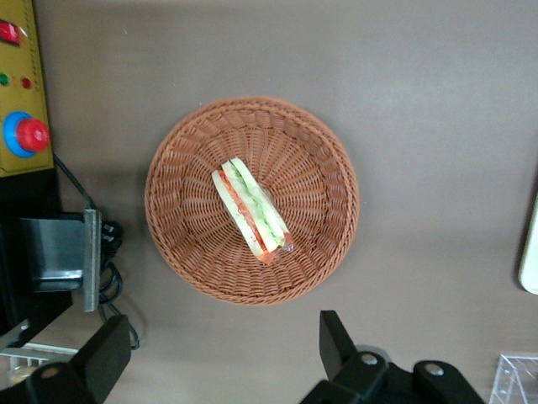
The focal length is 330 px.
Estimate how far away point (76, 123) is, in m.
0.48
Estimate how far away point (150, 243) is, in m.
0.52
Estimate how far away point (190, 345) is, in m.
0.56
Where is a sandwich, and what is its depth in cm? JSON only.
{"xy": [251, 209], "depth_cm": 40.5}
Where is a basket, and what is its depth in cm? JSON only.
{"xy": [181, 253], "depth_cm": 48.3}
